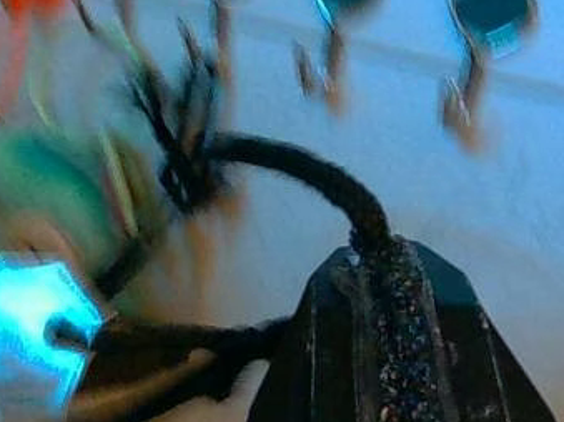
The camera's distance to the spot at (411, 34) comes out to 0.19 m.
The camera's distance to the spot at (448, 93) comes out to 0.18 m.
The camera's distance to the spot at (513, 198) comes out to 0.17 m.
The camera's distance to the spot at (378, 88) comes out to 0.19 m.
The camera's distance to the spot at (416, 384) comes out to 0.08 m.
